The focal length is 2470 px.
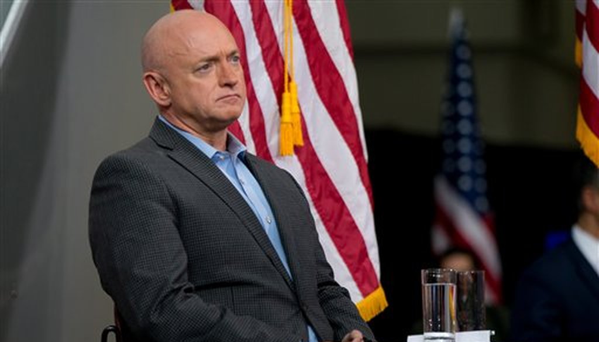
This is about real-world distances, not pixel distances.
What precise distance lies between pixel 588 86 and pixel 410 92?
5417 millimetres

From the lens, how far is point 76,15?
24.3 ft

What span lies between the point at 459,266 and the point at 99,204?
656 centimetres

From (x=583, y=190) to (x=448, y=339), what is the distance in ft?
17.1

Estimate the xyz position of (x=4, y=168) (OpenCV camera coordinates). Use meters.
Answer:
(-0.80, -0.01, 6.74)

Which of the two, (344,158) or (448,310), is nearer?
(448,310)

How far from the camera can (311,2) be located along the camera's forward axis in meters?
7.07

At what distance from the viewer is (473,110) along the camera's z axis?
502 inches

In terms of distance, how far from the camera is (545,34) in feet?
43.0

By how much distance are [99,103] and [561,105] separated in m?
6.19

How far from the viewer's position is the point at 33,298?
6937mm

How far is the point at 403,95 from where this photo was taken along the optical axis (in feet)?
42.5

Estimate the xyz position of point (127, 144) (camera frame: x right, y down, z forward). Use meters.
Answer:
(-0.52, -0.08, 7.45)

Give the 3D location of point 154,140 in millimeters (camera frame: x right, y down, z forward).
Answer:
(-311, -66, 5316)

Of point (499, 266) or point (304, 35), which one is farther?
point (499, 266)

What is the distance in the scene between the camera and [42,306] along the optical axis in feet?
23.1

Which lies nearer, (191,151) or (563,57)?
(191,151)

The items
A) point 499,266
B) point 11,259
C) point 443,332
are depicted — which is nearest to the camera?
point 443,332

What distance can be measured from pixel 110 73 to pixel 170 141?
2172mm

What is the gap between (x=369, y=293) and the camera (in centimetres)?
712

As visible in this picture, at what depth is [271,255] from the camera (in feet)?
17.0

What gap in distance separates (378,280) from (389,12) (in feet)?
19.0

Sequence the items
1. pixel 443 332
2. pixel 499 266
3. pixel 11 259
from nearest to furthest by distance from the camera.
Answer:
pixel 443 332
pixel 11 259
pixel 499 266
